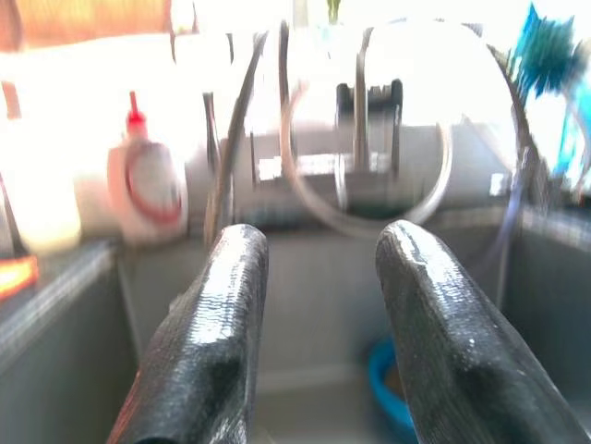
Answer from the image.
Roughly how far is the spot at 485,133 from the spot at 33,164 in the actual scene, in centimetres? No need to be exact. 58 cm
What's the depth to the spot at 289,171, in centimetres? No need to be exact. 45 cm
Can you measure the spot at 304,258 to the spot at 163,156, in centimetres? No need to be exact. 22 cm
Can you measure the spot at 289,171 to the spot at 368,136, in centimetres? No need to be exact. 11 cm
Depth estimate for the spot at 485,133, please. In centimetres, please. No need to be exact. 51 cm
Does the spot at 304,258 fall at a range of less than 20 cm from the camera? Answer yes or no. no
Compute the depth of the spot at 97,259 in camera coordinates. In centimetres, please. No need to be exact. 42 cm
